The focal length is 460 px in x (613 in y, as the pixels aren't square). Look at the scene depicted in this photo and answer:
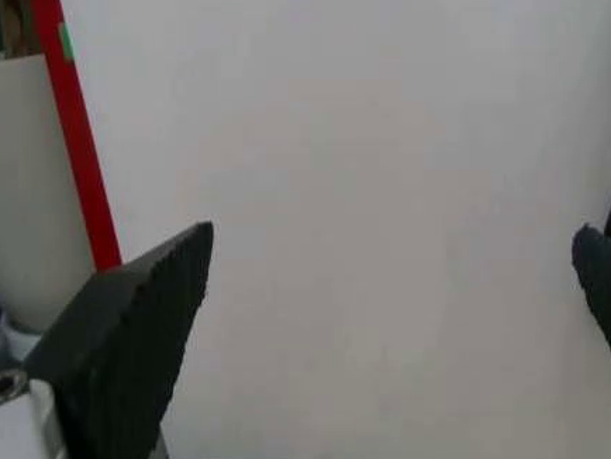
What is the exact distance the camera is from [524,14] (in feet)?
1.35

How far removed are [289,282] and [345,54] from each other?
8.48 inches

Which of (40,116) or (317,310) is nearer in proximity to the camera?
(317,310)

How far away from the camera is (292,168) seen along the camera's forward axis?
0.52 meters

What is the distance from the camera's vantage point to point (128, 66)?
1.757ft

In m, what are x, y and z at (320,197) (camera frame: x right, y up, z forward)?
(0.019, 0.027, 0.522)

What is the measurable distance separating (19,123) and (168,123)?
41.0cm

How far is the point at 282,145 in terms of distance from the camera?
0.52 metres

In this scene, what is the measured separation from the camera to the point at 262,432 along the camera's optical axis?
64.4 centimetres

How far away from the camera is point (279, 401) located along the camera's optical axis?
0.62m

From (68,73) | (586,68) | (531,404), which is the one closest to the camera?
(586,68)

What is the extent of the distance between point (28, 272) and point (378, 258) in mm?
699

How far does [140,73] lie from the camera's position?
0.53 metres

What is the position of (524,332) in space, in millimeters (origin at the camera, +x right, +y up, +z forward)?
(256, -91, 508)

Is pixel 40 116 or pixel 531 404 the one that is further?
pixel 40 116

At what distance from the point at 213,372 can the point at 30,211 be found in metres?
0.45

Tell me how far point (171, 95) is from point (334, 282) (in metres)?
0.25

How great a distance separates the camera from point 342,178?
0.51 meters

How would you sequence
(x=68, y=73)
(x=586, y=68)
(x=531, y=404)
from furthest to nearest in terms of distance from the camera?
(x=68, y=73)
(x=531, y=404)
(x=586, y=68)

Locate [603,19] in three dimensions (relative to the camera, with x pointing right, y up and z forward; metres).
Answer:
(0.276, 0.147, 0.396)

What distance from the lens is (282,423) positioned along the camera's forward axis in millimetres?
630

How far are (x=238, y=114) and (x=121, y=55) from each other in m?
0.14

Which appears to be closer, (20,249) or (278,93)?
(278,93)
